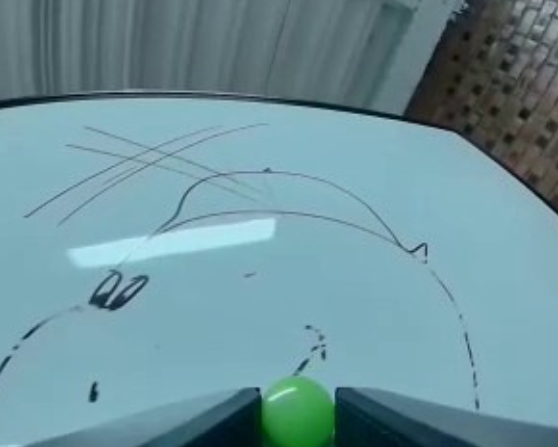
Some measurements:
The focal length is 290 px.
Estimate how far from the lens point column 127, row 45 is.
Roughly 116.1 cm from the viewpoint.

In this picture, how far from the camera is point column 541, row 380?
The depth is 13.1 cm.

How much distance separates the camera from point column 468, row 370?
Close to 13.1 cm.

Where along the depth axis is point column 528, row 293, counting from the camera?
I'd say 19.5 cm.

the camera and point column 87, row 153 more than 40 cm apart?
No

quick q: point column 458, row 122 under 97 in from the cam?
Yes

